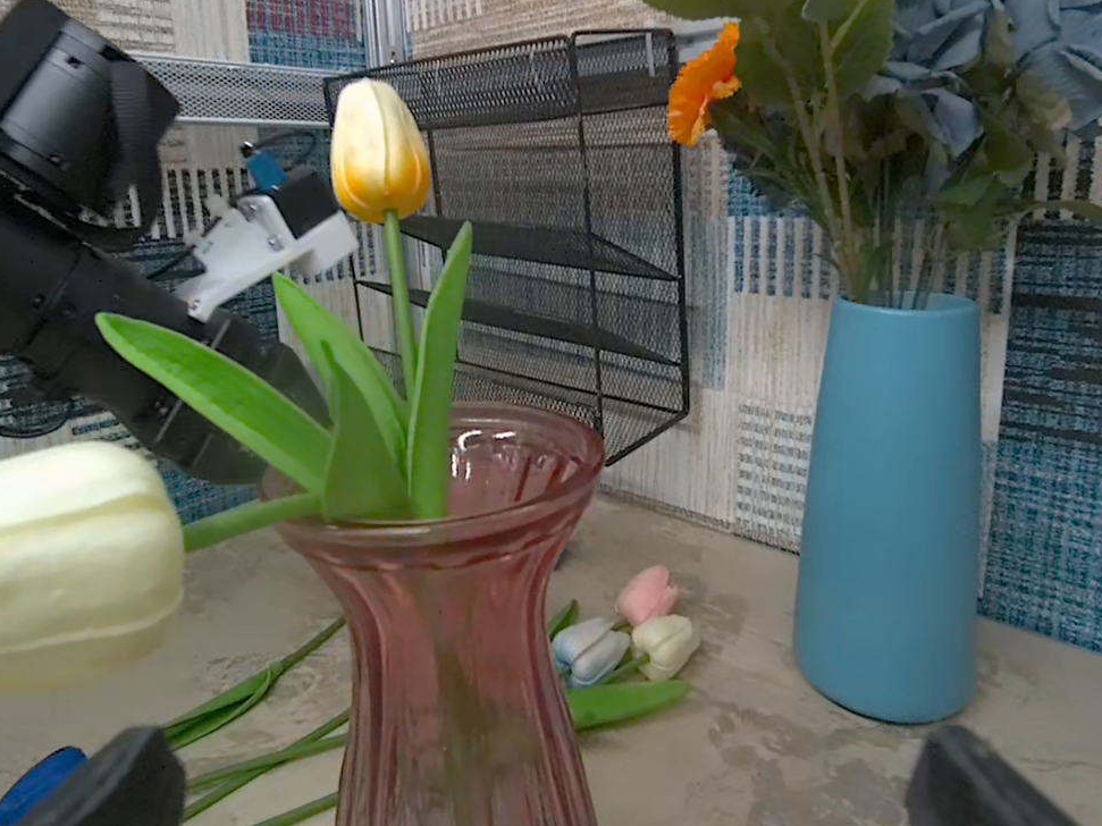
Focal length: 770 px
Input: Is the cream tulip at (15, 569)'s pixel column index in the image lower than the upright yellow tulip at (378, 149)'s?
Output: yes
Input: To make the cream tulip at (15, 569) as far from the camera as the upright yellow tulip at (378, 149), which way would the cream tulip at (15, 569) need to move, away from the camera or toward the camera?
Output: away from the camera
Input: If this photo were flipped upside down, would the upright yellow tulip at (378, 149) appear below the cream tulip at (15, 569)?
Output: yes
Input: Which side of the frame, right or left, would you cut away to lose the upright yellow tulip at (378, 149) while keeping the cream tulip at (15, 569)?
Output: right
